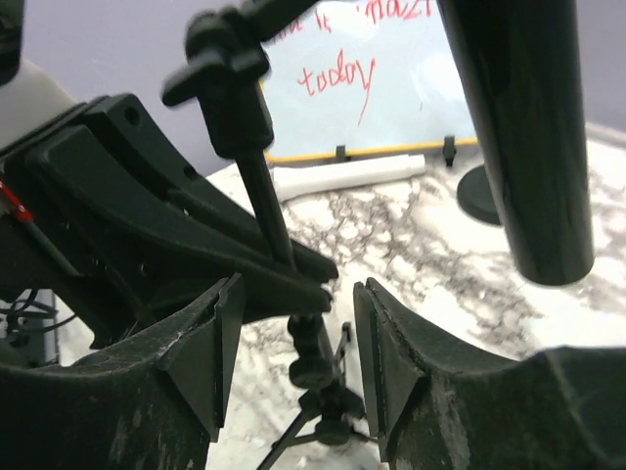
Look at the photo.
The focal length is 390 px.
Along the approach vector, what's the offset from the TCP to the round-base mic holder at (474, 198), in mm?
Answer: around 245 mm
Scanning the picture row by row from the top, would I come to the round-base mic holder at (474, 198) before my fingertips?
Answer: yes
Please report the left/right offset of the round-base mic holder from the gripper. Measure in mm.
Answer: right by 195 mm
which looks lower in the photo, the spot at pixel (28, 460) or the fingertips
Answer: the spot at pixel (28, 460)
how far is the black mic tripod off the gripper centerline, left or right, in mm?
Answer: left by 18 mm
